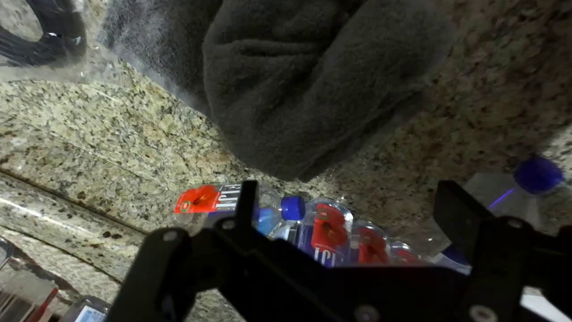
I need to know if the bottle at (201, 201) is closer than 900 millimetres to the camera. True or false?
true
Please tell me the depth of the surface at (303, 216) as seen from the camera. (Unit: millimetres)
about 413 millimetres
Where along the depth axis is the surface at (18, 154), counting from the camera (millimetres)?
about 431 millimetres
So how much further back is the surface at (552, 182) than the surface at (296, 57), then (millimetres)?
about 60 millimetres
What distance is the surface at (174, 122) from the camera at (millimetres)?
about 397 millimetres
